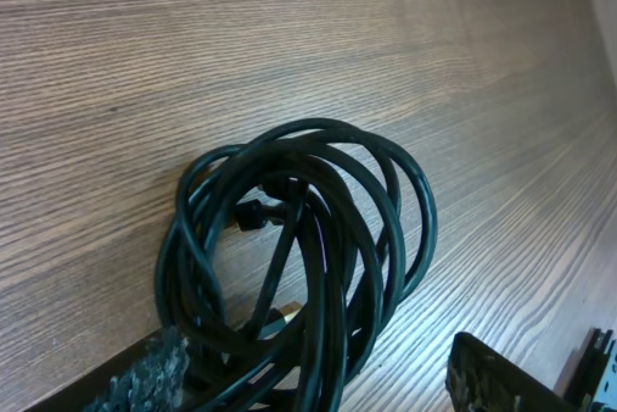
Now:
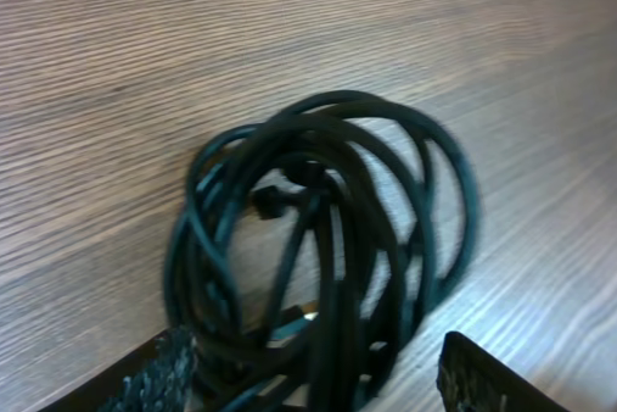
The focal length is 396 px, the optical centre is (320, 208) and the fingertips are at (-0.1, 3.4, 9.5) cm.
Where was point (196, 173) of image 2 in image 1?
[187, 187]
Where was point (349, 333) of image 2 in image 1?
[334, 321]
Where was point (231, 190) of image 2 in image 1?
[220, 203]
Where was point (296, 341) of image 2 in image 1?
[285, 332]
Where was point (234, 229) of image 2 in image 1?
[218, 239]
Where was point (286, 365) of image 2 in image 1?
[276, 353]
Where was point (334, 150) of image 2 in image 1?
[314, 169]
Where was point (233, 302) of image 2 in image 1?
[217, 306]
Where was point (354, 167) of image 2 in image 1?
[333, 183]
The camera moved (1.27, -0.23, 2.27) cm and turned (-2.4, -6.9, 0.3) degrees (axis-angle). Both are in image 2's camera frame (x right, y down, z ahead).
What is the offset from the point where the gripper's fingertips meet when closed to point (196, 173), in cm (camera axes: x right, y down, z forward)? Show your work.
In image 1: (187, 187)
Lens distortion: small
With the camera's turn undone = (187, 187) rotated by (2.4, 6.9, -0.3) degrees = (238, 172)
Parallax in x = 238 - 196 = 42 px
Pixels from centre = 238 - 320 = -82 px
Depth = (focal length * move right - pixels from centre * move ahead) / parallax = (396 * 1.27 - (-82) * 2.27) / 42 = (502.92 - (-186.14)) / 42 = 689.06 / 42 = 16.4 cm
Right of the camera = (x - centre x) * depth / focal length = (196 - 320) * 16.4 / 396 = -5.1 cm
Down from the camera = (y - centre y) * depth / focal length = (173 - 208) * 16.4 / 396 = -1.4 cm
From the fingertips = (right, down, depth) - fingertips = (-5.1, -1.4, 16.4) - (-0.1, 3.4, 9.5) = (-5.0, -4.8, 6.9) cm
Would the fingertips close on that exact spot? no
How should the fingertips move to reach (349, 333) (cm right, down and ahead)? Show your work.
In image 1: (334, 321)
Lens distortion: small
With the camera's turn undone = (334, 321) rotated by (2.4, 6.9, -0.3) degrees = (382, 304)
Parallax in x = 382 - 349 = 33 px
Pixels from centre = 382 - 320 = 62 px
Depth = (focal length * move right - pixels from centre * move ahead) / parallax = (396 * 1.27 - 62 * 2.27) / 33 = (502.92 - 140.74) / 33 = 362.18 / 33 = 11.0 cm
Right of the camera = (x - centre x) * depth / focal length = (349 - 320) * 11.0 / 396 = 0.8 cm
Down from the camera = (y - centre y) * depth / focal length = (333 - 208) * 11.0 / 396 = 3.5 cm
From the fingertips = (right, down, depth) - fingertips = (0.8, 3.5, 11.0) - (-0.1, 3.4, 9.5) = (0.9, 0.1, 1.5) cm
Would the fingertips close on that exact spot? maybe
